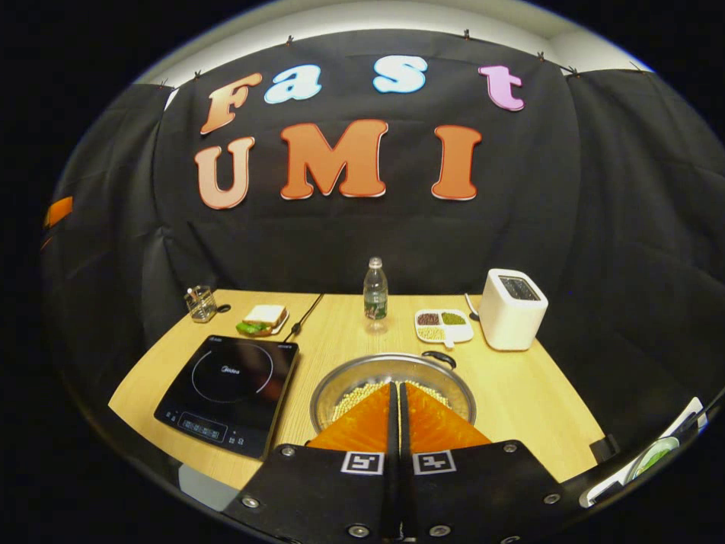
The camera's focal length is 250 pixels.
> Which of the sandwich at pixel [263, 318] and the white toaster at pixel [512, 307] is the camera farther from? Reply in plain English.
Comparing the white toaster at pixel [512, 307] and the sandwich at pixel [263, 318], the more distant object is the sandwich.
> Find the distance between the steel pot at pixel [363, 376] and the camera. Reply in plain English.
The steel pot at pixel [363, 376] appears at a camera distance of 41.4 cm.
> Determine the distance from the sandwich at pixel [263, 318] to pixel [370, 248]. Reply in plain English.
Measured in 3D, the distance from the sandwich at pixel [263, 318] to pixel [370, 248] is 42.9 cm.
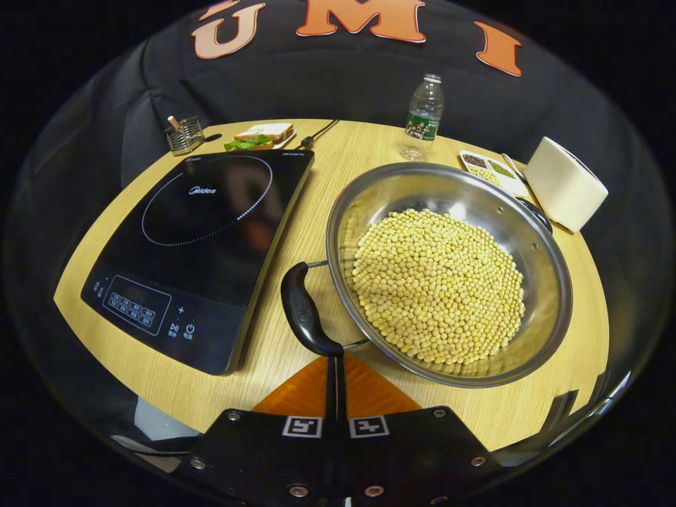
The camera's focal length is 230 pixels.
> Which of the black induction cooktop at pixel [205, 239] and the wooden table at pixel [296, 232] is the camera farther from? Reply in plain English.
Comparing the wooden table at pixel [296, 232] and the black induction cooktop at pixel [205, 239], the more distant object is the wooden table.
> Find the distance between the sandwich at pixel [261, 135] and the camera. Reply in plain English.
The sandwich at pixel [261, 135] appears at a camera distance of 37.0 cm.
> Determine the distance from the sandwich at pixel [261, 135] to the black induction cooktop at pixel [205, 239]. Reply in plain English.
Measured in 3D, the distance from the sandwich at pixel [261, 135] to the black induction cooktop at pixel [205, 239] is 29.8 cm.
